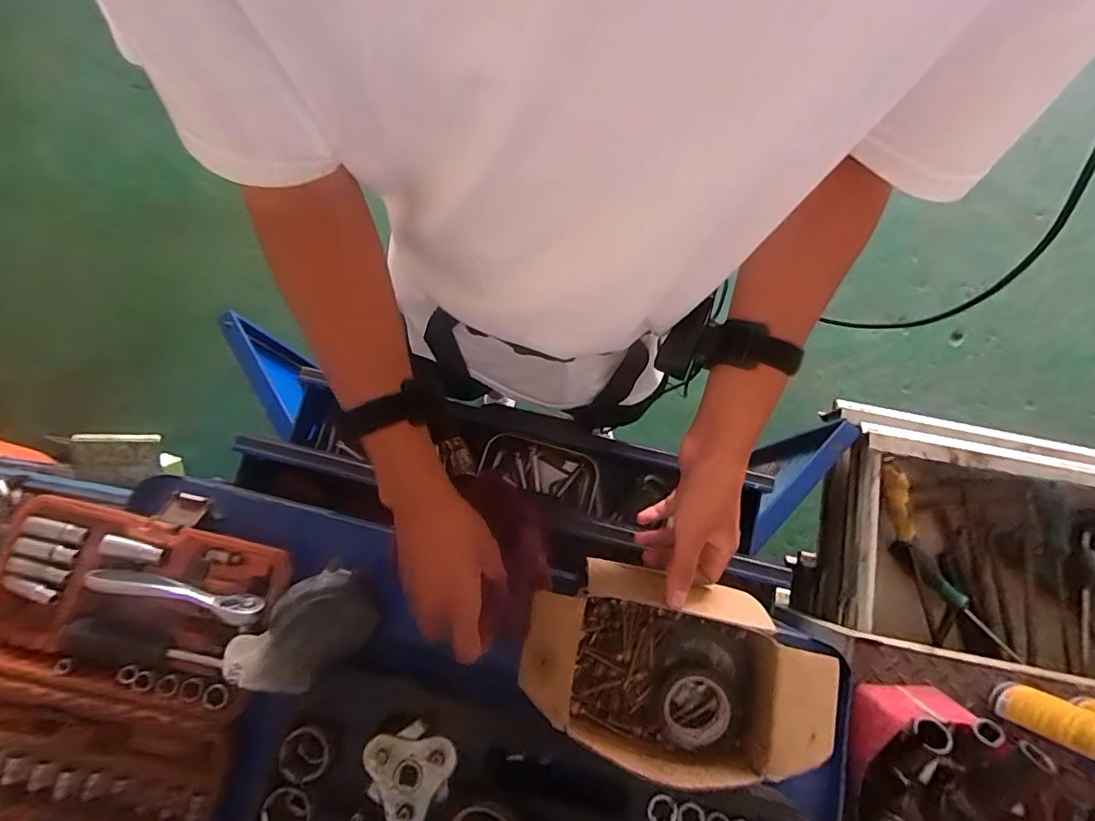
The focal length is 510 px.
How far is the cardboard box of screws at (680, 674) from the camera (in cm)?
41.4
